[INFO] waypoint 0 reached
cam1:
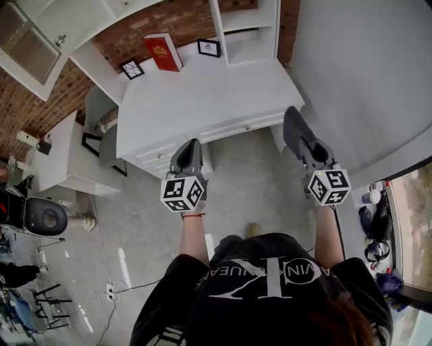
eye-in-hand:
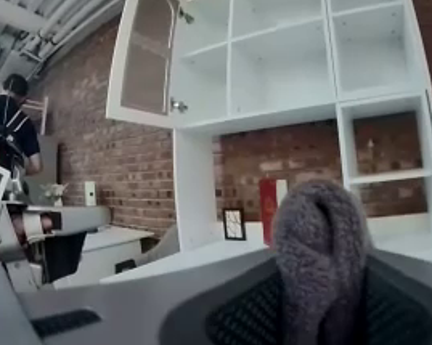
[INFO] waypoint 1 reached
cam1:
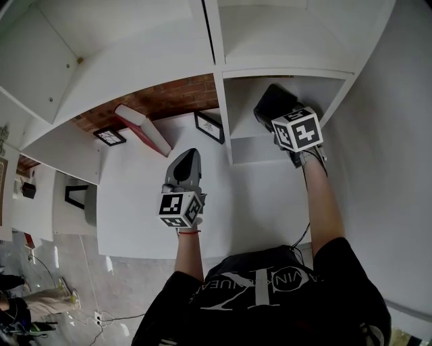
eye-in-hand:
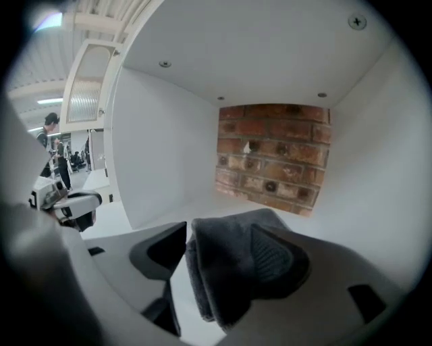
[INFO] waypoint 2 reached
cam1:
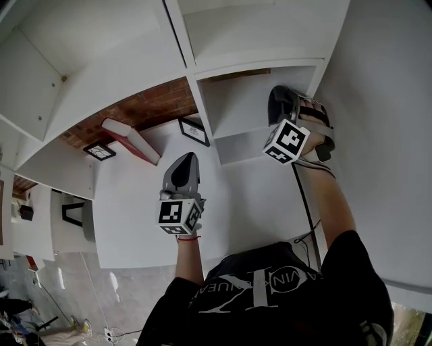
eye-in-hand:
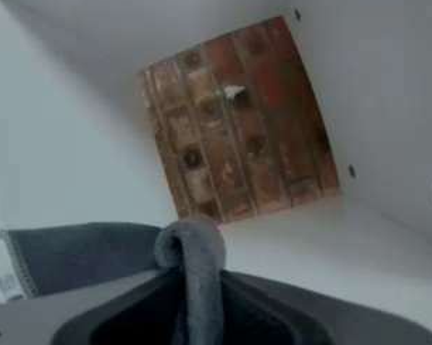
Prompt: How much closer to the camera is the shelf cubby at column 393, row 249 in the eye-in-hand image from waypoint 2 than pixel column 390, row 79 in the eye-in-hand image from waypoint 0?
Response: 606 mm

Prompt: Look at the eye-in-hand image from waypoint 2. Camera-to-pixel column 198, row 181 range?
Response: 387 mm

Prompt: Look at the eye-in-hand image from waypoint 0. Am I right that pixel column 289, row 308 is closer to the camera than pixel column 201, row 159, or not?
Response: Yes

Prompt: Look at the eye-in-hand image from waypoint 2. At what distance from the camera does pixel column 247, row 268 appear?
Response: 163 mm

